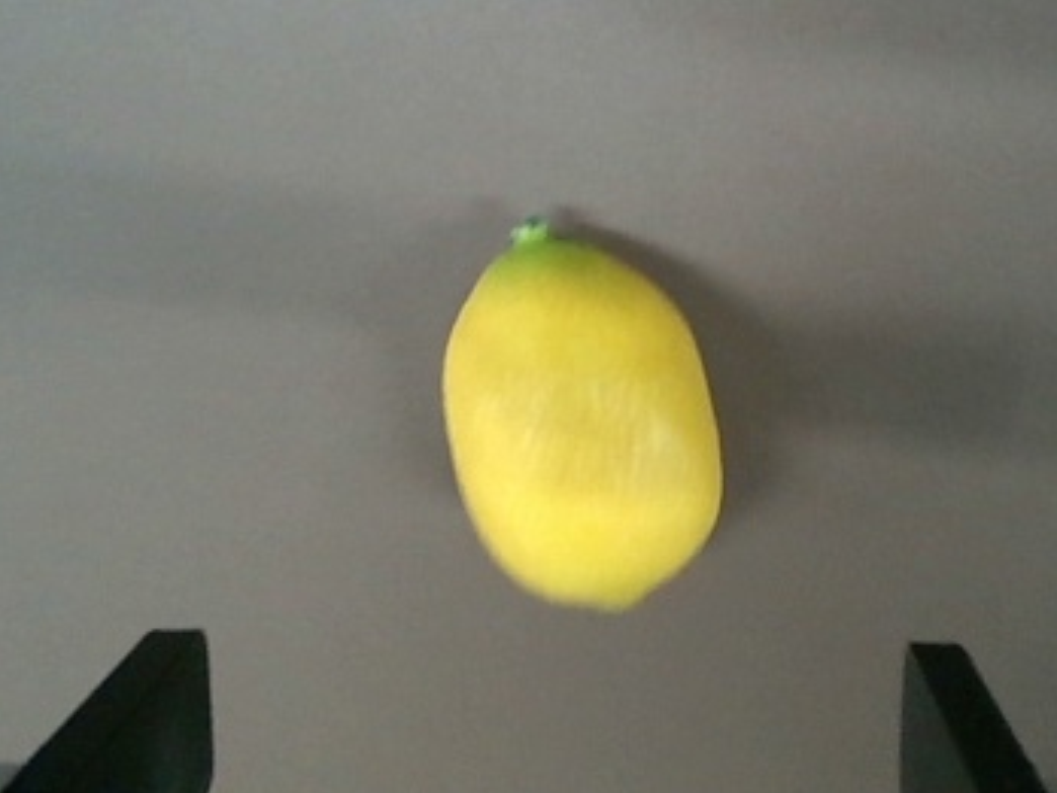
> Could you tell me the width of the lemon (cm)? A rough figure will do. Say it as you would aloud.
Six centimetres
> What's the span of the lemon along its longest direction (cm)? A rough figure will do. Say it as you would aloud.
Nine centimetres
